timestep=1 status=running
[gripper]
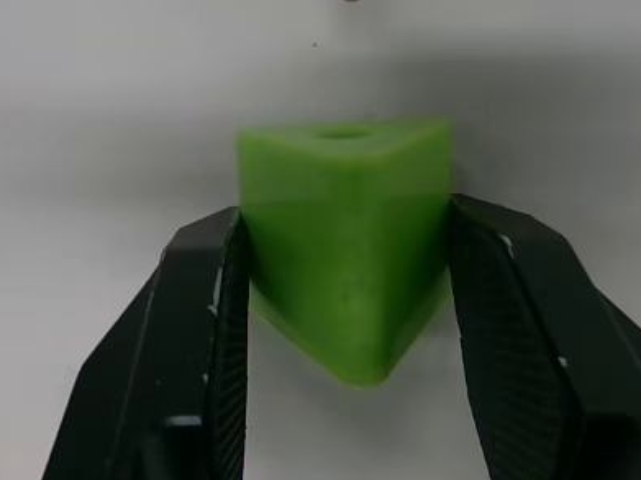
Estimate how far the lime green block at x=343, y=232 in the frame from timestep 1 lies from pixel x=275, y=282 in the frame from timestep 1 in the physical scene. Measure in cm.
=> 2 centimetres
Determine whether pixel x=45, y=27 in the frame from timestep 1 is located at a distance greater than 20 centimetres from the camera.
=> No
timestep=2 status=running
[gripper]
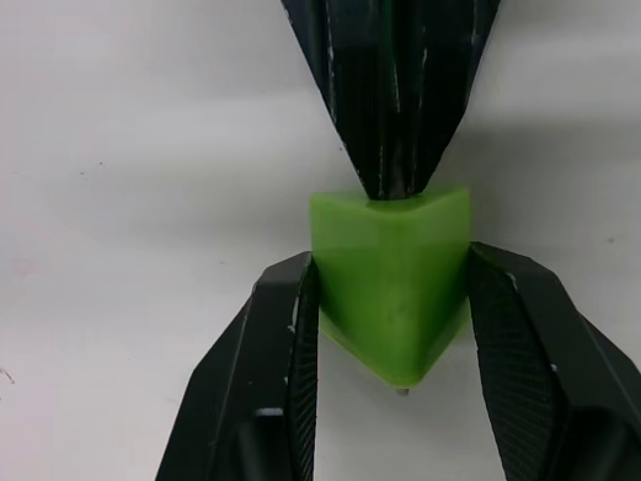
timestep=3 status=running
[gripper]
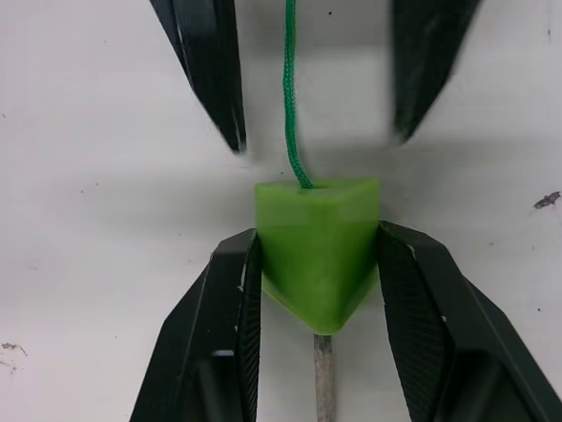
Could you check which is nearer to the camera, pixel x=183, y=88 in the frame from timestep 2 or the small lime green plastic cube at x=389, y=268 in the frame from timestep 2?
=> The small lime green plastic cube at x=389, y=268 in the frame from timestep 2
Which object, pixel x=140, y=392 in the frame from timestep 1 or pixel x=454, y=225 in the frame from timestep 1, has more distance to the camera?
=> Pixel x=454, y=225 in the frame from timestep 1
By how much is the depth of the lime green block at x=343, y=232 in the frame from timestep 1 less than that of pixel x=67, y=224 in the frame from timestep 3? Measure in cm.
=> 3 centimetres
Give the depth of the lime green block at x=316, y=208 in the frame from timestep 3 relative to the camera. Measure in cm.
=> 8 centimetres
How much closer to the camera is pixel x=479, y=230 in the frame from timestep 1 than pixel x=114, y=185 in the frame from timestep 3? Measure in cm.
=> 3 centimetres
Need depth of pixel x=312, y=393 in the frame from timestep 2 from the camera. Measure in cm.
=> 8 centimetres
